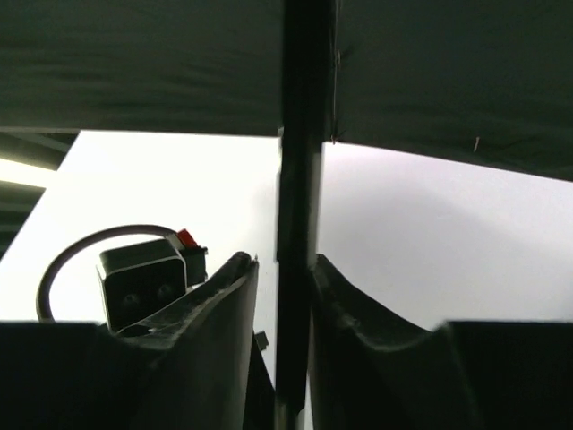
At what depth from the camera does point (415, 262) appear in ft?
2.08

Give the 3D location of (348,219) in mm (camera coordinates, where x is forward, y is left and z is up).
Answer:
(652, -105, -7)

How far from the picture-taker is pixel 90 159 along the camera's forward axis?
0.77 meters

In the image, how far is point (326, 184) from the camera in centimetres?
65.9

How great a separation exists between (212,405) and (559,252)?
693mm

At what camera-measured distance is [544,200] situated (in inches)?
24.01

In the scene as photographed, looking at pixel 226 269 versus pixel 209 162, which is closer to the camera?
pixel 226 269

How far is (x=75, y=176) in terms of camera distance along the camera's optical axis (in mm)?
776

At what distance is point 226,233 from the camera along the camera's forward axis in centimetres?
69.5

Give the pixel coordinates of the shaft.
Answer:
(302, 134)

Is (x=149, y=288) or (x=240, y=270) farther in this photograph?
(x=149, y=288)

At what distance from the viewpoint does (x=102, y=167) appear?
76.4 cm

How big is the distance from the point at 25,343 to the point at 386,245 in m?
0.64

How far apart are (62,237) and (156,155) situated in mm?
260

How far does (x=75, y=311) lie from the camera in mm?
697

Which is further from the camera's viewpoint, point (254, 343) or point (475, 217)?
point (475, 217)

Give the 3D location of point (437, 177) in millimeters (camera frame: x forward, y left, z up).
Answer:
(633, -248, 61)

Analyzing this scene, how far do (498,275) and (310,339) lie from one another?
60.9cm
